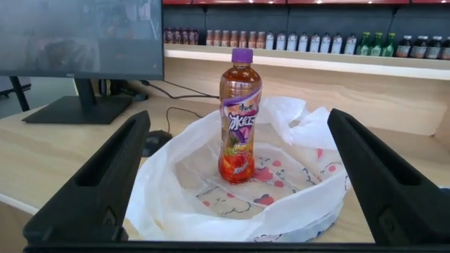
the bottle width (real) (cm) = 5
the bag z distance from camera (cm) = 32
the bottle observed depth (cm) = 32
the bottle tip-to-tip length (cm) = 21
